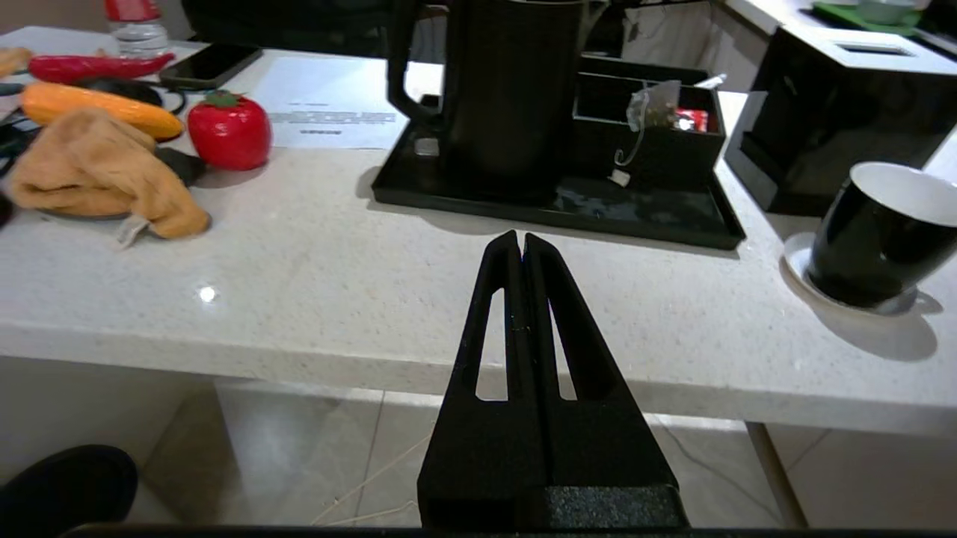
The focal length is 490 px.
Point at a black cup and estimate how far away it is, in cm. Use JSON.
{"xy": [885, 240], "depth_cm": 36.2}
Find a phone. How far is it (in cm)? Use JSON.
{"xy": [204, 72], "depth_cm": 64.9}
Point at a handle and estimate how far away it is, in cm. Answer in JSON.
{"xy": [420, 114], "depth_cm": 47.7}
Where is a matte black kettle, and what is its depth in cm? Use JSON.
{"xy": [499, 125], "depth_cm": 44.5}
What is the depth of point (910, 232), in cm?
35.2
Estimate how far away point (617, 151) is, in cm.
51.4
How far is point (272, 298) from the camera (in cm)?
35.8
